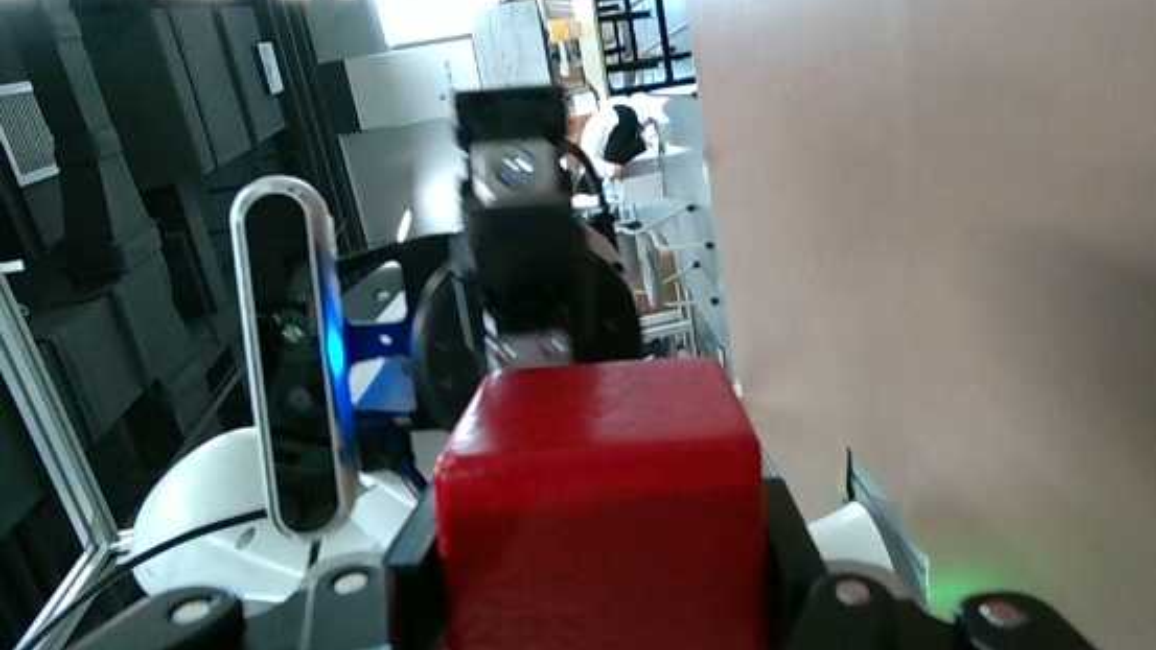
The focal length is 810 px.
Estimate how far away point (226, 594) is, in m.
0.114
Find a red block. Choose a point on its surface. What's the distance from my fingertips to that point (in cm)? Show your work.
Where the fingertips would meet: at (620, 515), depth ≈ 16.4 cm
Red block: at (600, 521), depth ≈ 12.1 cm
Forward = object depth − fingertip depth = 12.1 − 16.4 = -4.3 cm
Right of the fingertips ≈ 0.0 cm
Down from the fingertips ≈ -1.5 cm
Total distance = √(forward² + right² + down²) = √((-4.3)² + 0.0² + (-1.5)²) = 4.6 cm
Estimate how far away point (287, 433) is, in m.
0.238
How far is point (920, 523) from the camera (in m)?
0.759
